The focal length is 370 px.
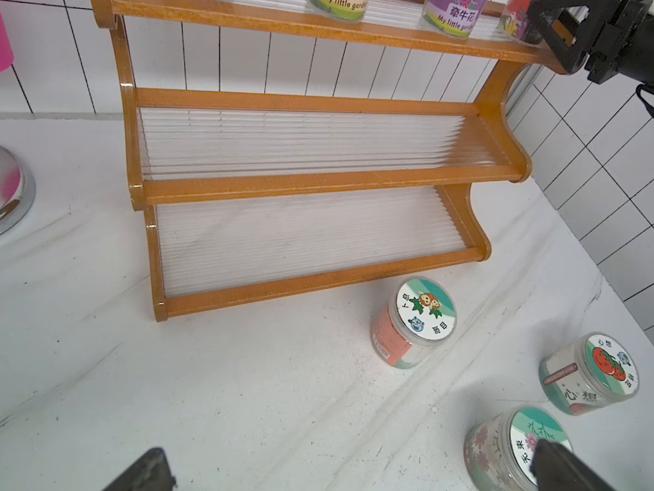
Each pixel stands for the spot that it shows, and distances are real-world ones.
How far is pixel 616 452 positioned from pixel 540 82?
667mm

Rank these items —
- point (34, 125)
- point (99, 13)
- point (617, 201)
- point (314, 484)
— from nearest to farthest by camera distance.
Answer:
point (99, 13), point (314, 484), point (34, 125), point (617, 201)

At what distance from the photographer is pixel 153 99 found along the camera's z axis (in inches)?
15.94

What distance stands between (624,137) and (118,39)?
2.614ft

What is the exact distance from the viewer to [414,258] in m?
0.556

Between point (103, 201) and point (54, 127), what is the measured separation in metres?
0.140

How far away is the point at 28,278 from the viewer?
0.420 metres

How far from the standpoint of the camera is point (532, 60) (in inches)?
15.72

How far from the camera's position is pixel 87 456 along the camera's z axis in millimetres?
349

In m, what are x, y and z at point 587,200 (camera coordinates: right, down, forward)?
(0.531, -0.087, 0.729)

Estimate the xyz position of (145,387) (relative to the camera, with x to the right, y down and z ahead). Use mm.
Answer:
(-185, 138, 390)

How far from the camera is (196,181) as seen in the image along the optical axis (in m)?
0.362

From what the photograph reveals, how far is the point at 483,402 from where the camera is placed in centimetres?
47.7

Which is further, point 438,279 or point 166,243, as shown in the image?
point 438,279

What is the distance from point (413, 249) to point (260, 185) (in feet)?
0.981

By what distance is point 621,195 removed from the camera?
0.674 metres

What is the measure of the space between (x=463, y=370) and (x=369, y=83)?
1.717 feet

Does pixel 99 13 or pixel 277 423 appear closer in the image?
pixel 99 13

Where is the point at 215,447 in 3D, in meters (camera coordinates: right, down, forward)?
(-0.110, 0.190, 0.377)

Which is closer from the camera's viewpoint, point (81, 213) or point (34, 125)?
point (81, 213)

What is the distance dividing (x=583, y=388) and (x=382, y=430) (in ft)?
0.848

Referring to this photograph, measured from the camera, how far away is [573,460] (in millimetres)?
79

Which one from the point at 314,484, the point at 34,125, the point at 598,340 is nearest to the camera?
the point at 314,484
